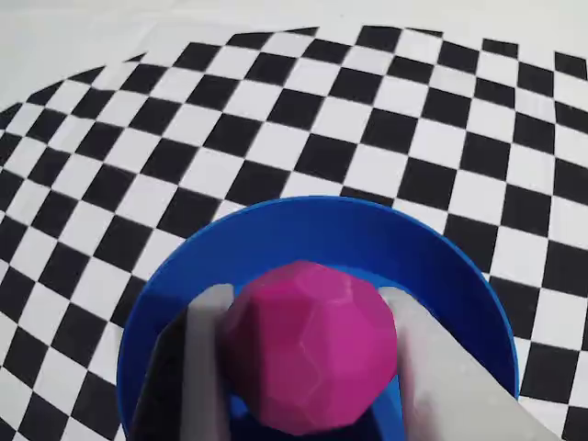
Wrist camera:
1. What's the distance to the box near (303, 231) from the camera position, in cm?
15.2 cm.
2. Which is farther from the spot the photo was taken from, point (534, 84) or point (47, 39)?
Point (47, 39).
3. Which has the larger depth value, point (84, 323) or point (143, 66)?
Point (143, 66).
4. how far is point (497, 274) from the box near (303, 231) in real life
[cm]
6.9 cm.
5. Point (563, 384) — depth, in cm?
14.4 cm.
